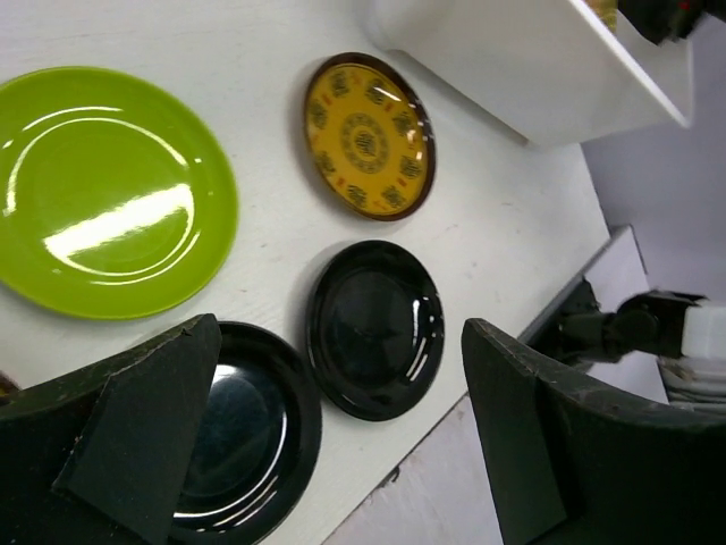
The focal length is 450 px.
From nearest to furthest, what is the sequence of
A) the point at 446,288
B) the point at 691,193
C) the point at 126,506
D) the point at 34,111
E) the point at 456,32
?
1. the point at 126,506
2. the point at 34,111
3. the point at 456,32
4. the point at 446,288
5. the point at 691,193

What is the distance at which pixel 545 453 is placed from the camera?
84 mm

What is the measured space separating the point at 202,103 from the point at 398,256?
19.8 centimetres

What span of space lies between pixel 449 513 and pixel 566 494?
403mm

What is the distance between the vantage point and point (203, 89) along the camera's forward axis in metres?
0.319

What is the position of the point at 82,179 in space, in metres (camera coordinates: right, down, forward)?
(-0.161, -0.057, 0.261)

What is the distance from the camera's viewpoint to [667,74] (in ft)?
1.607

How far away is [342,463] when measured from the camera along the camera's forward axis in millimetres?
359

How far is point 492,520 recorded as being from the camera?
46.5cm

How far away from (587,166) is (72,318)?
2.271 ft

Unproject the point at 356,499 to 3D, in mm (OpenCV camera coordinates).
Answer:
(2, 183, 365)

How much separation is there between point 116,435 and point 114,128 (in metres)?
0.245

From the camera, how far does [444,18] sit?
0.371 m

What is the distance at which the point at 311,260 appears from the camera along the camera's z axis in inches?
14.23

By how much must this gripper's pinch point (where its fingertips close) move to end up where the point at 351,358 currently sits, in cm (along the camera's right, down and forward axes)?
(0.3, 5.0, 21.9)

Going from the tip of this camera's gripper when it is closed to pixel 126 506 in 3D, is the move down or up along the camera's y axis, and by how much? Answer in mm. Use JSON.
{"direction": "down", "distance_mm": 31}

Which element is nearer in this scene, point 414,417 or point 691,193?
point 414,417

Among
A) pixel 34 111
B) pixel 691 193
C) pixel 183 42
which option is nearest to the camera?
pixel 34 111

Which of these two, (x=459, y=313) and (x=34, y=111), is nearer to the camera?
(x=34, y=111)

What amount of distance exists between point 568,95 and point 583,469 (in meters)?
0.452

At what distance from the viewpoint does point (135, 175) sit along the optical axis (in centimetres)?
28.0

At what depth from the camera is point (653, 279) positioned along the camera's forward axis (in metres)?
0.752

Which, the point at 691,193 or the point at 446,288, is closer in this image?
the point at 446,288

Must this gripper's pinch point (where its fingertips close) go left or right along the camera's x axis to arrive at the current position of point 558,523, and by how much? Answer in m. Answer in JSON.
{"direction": "right", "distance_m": 0.042}

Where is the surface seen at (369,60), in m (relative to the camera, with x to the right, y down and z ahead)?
(0.013, -0.195, 0.401)

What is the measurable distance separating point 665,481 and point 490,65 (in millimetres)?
435

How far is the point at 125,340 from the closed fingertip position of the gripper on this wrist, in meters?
0.186
